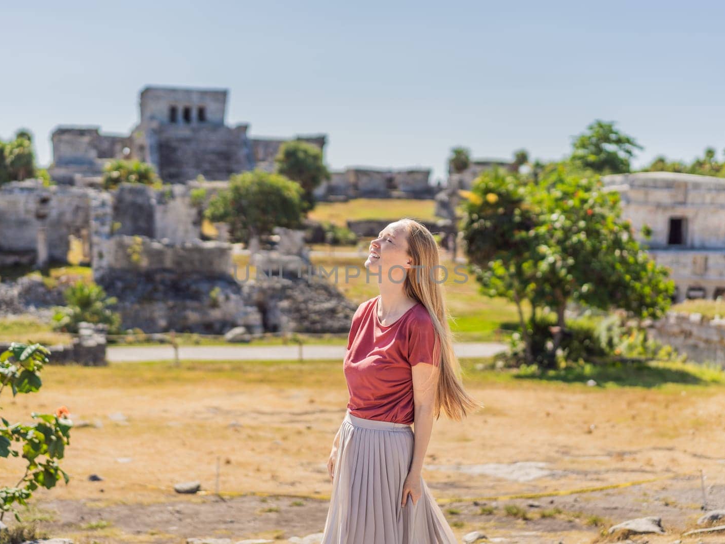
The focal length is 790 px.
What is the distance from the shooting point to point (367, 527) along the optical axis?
13.2 feet

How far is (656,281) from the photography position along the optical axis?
16341mm

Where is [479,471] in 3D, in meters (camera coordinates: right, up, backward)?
(1.31, -2.23, -8.84)

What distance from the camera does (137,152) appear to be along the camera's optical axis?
49.3m

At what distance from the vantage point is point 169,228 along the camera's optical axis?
29194mm

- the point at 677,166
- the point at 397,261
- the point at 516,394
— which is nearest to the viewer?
the point at 397,261

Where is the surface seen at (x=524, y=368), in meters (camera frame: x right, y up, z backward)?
(3.40, -2.04, -16.69)

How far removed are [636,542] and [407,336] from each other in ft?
9.48

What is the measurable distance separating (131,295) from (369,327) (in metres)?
19.5

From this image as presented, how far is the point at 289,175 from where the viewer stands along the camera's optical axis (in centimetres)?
4877

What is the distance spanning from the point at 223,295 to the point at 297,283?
2.50 metres

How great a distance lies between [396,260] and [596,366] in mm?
13369

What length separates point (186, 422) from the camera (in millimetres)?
10975

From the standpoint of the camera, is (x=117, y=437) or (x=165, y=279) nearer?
(x=117, y=437)

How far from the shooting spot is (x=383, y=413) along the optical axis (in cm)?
405

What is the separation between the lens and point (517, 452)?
9745 mm

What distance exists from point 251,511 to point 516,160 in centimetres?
5378

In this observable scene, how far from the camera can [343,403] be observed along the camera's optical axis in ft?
41.9

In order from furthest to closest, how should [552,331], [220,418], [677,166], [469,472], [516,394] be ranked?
[677,166], [552,331], [516,394], [220,418], [469,472]

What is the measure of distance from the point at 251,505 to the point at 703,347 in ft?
42.9

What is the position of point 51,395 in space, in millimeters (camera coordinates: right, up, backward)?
(-4814, -1914, -12114)

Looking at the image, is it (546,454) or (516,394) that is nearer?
(546,454)
